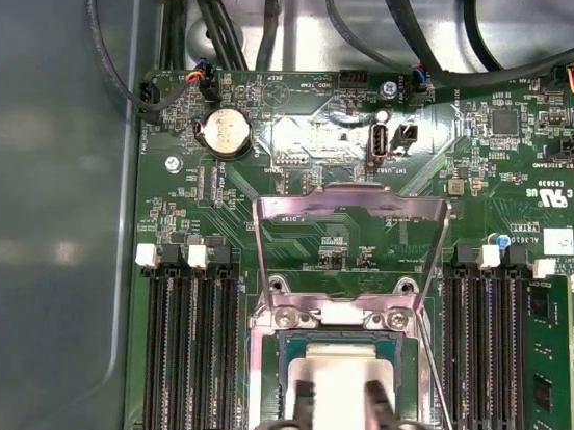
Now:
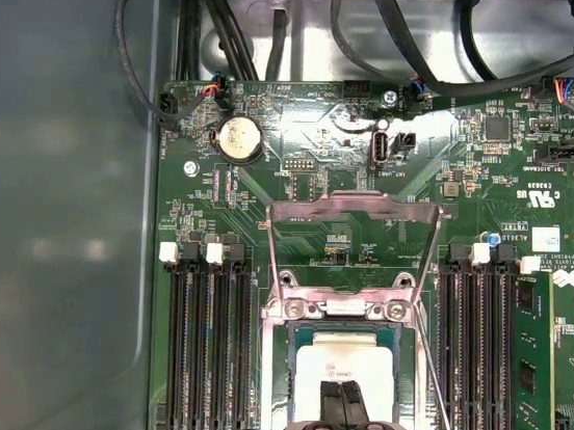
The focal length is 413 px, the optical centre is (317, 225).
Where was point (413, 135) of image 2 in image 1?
[415, 128]
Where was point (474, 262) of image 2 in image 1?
[483, 265]
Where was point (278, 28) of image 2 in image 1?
[269, 16]
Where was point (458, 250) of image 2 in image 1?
[465, 253]
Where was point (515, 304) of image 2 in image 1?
[527, 312]
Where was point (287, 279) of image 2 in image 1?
[278, 285]
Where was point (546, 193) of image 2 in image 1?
[558, 192]
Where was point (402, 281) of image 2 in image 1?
[404, 287]
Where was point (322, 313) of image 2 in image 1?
[316, 322]
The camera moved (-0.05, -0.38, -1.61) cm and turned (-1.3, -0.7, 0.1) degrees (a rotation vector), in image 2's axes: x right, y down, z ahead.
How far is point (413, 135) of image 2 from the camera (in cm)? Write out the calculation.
In image 1: (415, 128)
Lens distortion: small
With the camera's turn undone = (415, 128) rotated by (1.3, 0.7, -0.1) degrees = (421, 118)
Parallax in y = 118 - 135 = -17 px
Pixels from centre = 118 - 225 = -107 px
Depth = (focal length * move down - pixels from centre * move ahead) / parallax = (413 * (-0.38) - (-107) * (-1.61)) / (-17) = (-156.94 - 172.27) / (-17) = -329.21 / (-17) = 19.4 cm
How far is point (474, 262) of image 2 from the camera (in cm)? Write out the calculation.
In image 1: (483, 265)
Lens distortion: small
With the camera's turn undone = (483, 265) rotated by (1.3, 0.7, -0.1) degrees = (489, 255)
Parallax in x = 489 - 474 = 15 px
Pixels from centre = 489 - 317 = 172 px
Depth = (focal length * move right - pixels from centre * move ahead) / parallax = (413 * (-0.05) - 172 * (-1.61)) / 15 = (-20.65 - (-276.92)) / 15 = 256.27 / 15 = 17.1 cm
